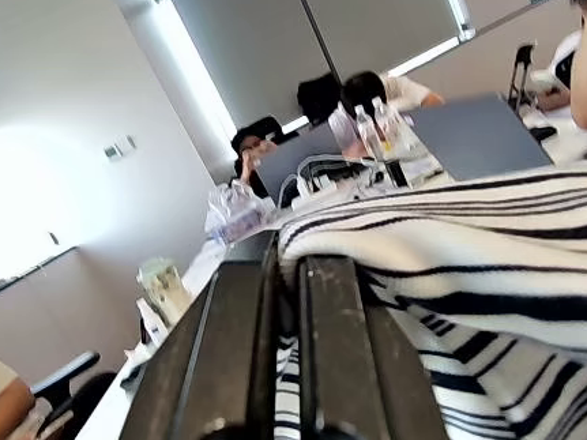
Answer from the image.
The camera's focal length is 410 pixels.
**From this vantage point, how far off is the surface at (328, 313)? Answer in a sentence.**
Looking through the camera, the surface at (328, 313) is about 2.6 in away.

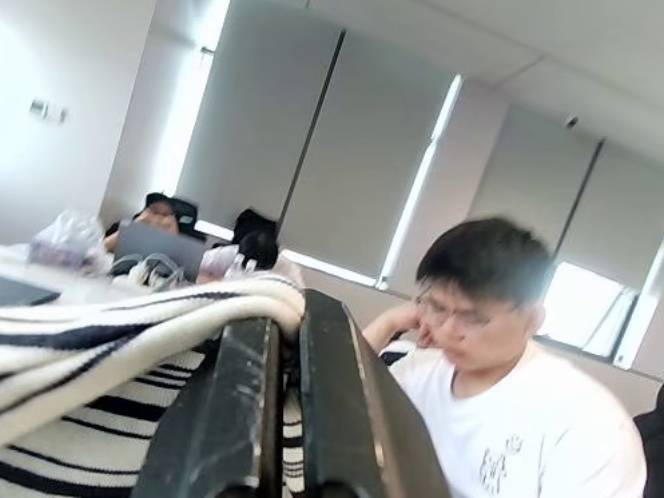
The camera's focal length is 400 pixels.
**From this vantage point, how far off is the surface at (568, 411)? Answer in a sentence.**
Looking through the camera, the surface at (568, 411) is about 26.5 in away.

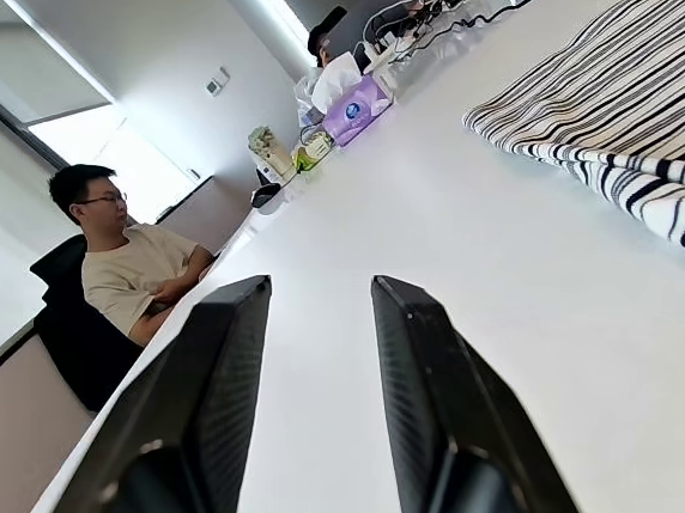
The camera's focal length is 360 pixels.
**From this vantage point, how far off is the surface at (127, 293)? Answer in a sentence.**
Looking through the camera, the surface at (127, 293) is about 47.9 in away.

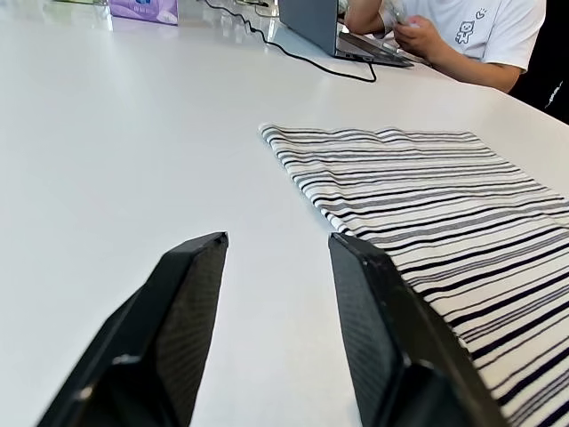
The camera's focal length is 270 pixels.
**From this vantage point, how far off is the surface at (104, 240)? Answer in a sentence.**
Looking through the camera, the surface at (104, 240) is about 6.4 in away.

